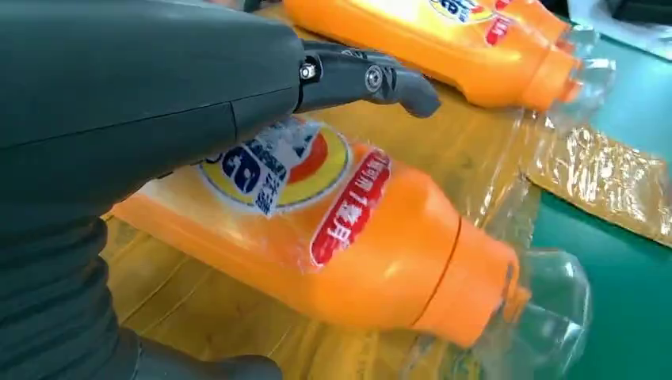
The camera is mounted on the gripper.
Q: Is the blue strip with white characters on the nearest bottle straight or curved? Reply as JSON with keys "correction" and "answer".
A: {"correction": "the strip with white characters is red, not blue", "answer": "roughly straight, with rounded ends"}
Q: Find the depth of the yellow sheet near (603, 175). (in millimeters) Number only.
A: 277
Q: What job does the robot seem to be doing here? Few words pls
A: Picking up or handling packaged bottles
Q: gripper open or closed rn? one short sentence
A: It looks partly closed, with the dark fingers curled around the nearest item.
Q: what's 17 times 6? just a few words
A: It's 102
